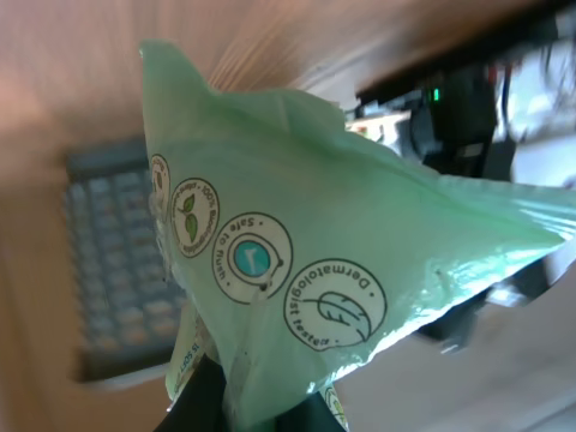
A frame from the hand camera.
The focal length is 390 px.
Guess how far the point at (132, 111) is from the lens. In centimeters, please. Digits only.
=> 32
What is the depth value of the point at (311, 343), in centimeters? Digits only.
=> 7
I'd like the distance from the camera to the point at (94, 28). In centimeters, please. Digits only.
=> 17
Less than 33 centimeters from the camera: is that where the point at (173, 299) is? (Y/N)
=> N.
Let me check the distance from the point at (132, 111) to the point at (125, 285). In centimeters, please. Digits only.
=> 23
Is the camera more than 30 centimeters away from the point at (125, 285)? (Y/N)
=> Y.
